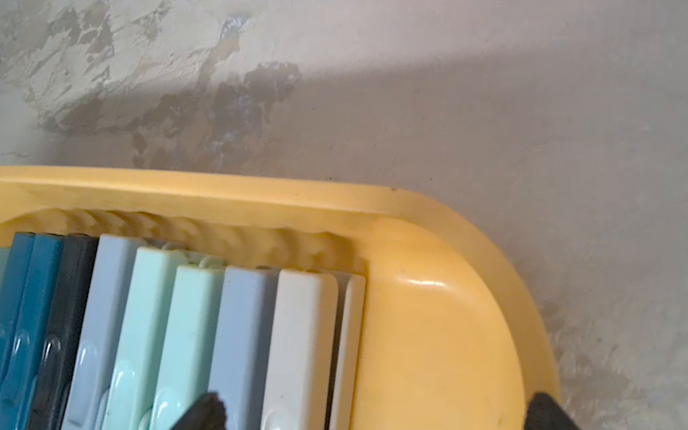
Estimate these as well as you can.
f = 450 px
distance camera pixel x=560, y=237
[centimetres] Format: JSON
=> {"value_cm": 17.3}
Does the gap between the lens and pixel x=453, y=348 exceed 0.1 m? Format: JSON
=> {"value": true}
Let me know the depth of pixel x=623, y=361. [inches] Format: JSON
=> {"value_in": 6.3}
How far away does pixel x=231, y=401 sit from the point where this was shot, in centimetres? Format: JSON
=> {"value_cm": 19.0}
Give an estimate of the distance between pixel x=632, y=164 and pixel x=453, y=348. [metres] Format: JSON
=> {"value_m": 0.096}
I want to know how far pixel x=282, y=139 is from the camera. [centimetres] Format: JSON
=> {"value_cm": 24.4}
